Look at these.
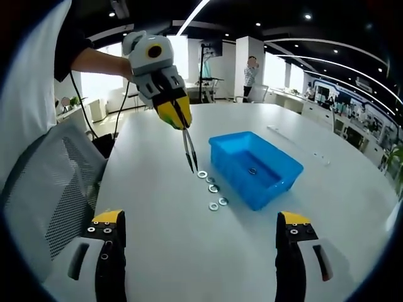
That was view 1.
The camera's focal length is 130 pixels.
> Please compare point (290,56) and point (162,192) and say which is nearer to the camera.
It's point (162,192).
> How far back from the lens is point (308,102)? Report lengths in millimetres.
I'd estimate 1831 mm.
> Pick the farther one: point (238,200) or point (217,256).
Point (238,200), it's more distant.
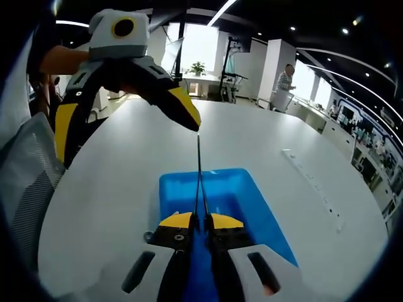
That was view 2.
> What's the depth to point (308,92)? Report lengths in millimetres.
Maybe 3503 mm.
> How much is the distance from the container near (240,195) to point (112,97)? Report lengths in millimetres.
I'd say 4465 mm.
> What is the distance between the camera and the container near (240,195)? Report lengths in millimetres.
Roughly 189 mm.
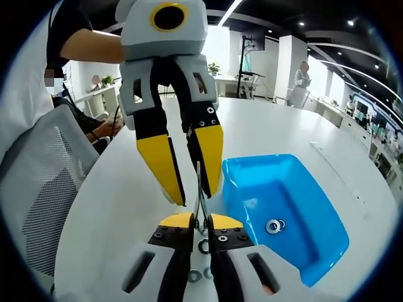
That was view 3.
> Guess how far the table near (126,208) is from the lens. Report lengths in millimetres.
149 mm from the camera.
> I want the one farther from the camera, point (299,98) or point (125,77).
Point (299,98) is farther.
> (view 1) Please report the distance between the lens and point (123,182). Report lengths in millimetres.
Somewhere near 227 mm.
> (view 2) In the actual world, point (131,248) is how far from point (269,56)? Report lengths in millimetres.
They're about 4862 mm apart.
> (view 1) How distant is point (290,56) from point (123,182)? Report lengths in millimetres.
I get 6916 mm.
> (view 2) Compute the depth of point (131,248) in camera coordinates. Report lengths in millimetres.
It's roughly 116 mm from the lens.
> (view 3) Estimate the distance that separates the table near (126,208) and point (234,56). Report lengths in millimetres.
Close to 4500 mm.
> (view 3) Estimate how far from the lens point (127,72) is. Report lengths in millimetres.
The depth is 83 mm.
